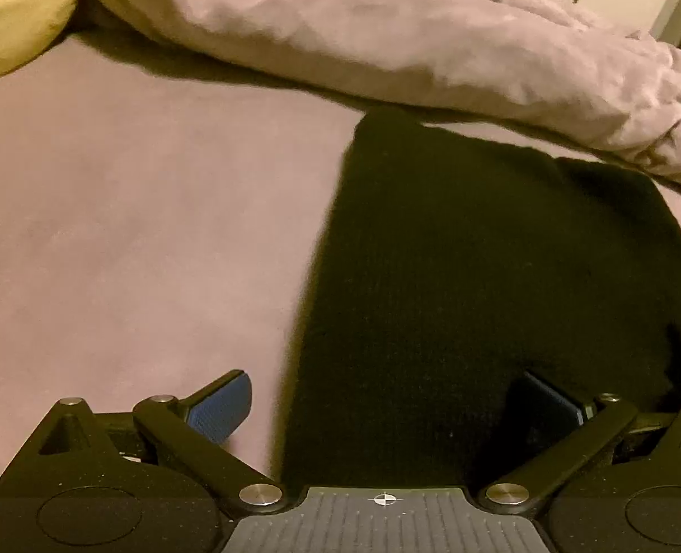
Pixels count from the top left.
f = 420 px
1. How far away from the viewer does pixel (510,162) sit? Give it in inches.
10.5 inches
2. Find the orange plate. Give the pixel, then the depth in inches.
no orange plate in view
3. Camera-to-bed at (120,216) range? Give it in inches.
9.6 inches
